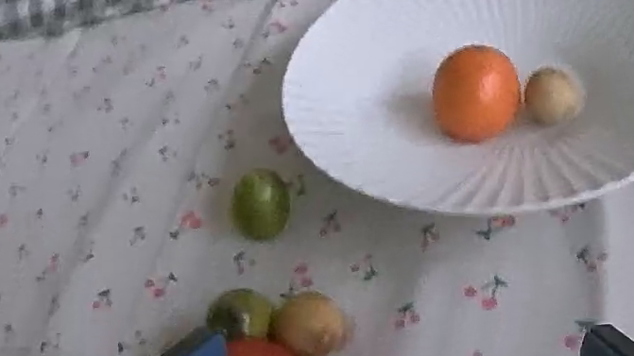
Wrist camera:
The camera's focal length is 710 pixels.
### If the small tan fruit @ (x=554, y=98) got shoved toward the lime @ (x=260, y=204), would it move to the right from the camera's view?
no

### If a flashlight at the lime were aimed straight at the orange fruit @ (x=475, y=93), which way across the photo would its beam point, right or left?
right

### In a left-right mirrored copy of this photo, which side shows the small tan fruit @ (x=554, y=98), right or left?
left

